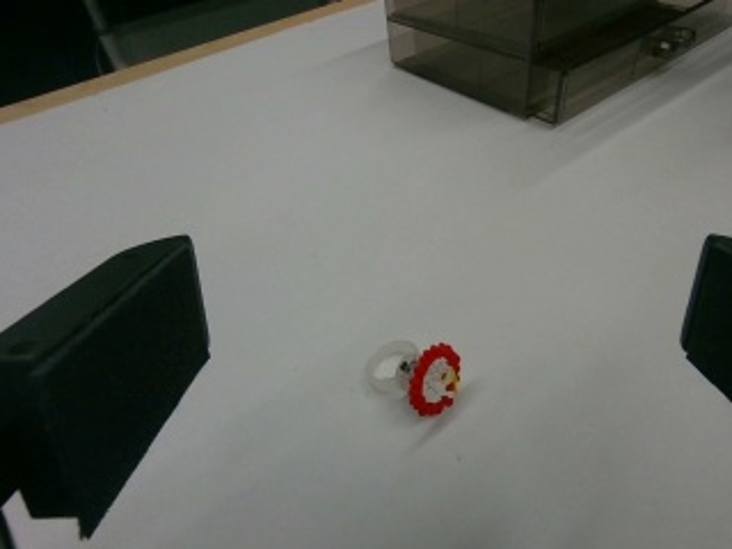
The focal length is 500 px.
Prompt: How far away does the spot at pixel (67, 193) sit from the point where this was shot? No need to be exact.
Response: 0.31 m

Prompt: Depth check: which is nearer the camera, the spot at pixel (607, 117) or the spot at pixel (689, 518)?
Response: the spot at pixel (689, 518)

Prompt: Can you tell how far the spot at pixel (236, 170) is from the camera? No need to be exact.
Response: 0.30 m

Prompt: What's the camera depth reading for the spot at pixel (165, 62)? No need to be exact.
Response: 0.45 m

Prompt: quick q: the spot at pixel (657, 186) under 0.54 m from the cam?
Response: yes

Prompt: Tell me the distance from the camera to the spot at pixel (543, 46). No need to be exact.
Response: 0.27 m

